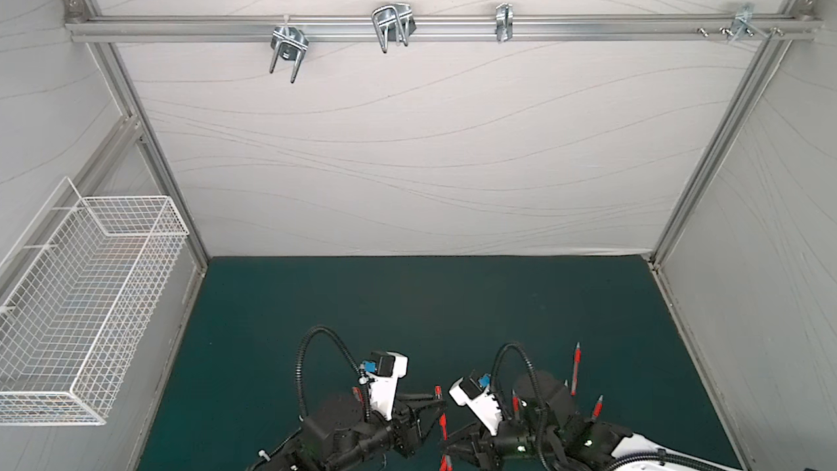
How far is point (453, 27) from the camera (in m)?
0.808
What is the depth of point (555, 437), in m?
0.640
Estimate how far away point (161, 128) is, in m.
0.989
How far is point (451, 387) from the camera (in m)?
0.732
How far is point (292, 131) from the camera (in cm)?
99.9
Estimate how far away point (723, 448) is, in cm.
93.4
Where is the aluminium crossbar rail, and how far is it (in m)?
(78, 27), 0.787 m
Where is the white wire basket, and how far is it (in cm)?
(58, 330), 70.0 cm
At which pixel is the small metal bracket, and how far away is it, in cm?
(505, 31), 79.7 cm
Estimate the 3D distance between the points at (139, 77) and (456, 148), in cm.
63.0
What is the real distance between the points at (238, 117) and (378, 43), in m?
0.390
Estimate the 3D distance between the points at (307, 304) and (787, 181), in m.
0.999
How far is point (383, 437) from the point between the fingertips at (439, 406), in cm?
12.0
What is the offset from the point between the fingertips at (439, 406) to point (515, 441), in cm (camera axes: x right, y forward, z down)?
10.7, -6.1, 3.7
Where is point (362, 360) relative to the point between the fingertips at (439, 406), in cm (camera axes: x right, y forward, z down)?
-11.2, -8.5, -8.2
